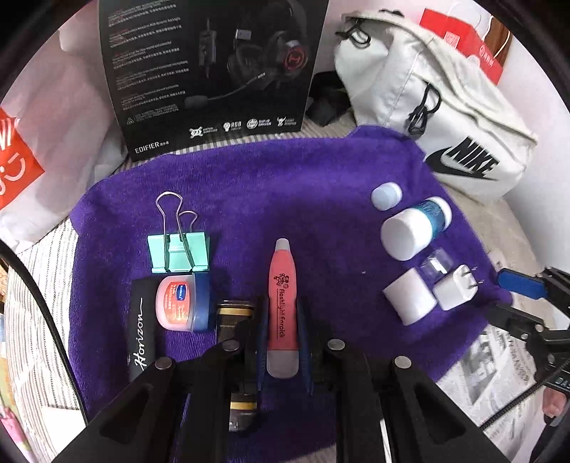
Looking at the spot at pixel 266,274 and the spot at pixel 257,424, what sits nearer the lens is the spot at pixel 257,424.
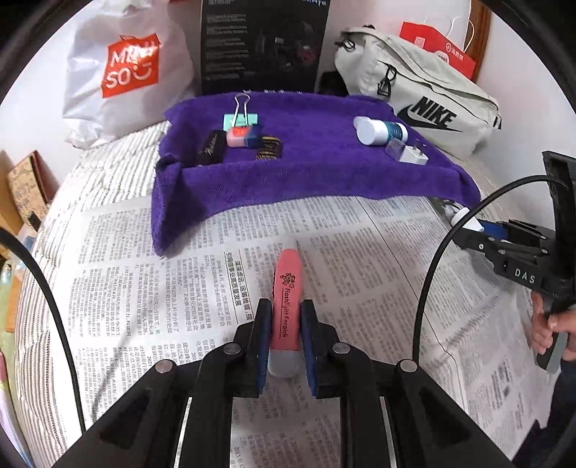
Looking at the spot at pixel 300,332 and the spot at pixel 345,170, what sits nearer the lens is the spot at pixel 300,332.
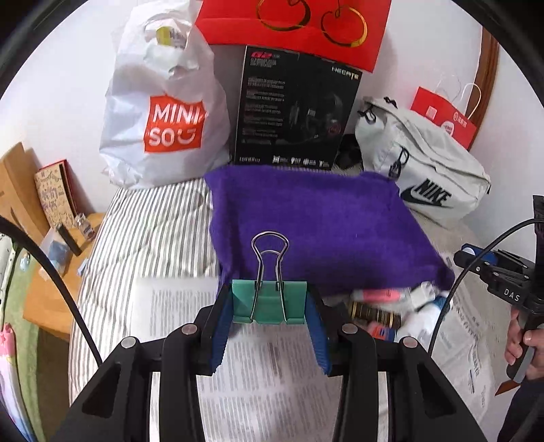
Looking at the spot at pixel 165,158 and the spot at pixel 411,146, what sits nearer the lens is the spot at pixel 165,158.
